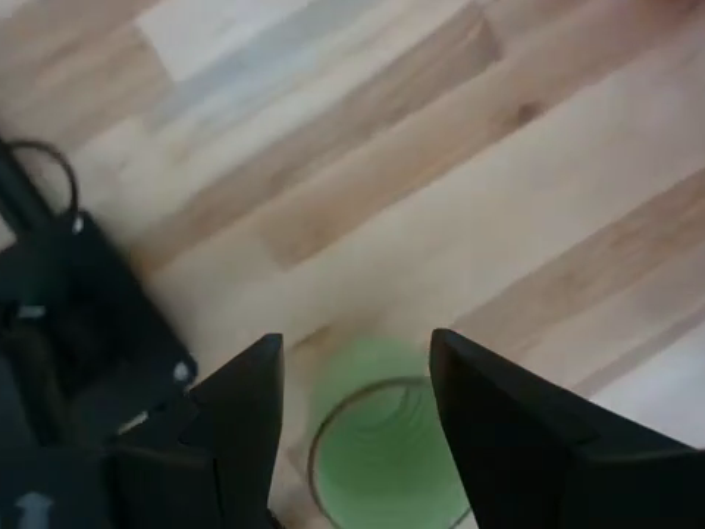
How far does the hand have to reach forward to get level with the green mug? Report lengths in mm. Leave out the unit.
165

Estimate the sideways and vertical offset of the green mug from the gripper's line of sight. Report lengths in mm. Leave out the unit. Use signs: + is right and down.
(38, 158)

